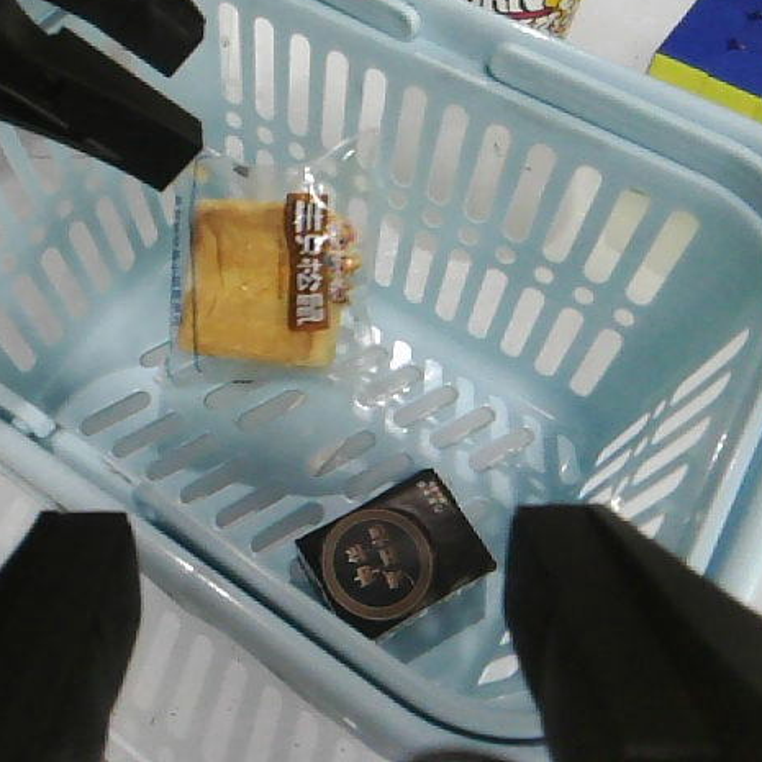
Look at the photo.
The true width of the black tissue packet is 51 mm.
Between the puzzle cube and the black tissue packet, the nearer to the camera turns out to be the black tissue packet.
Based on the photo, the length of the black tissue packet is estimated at 72 mm.
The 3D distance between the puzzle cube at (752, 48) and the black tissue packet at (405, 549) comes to 322 mm.
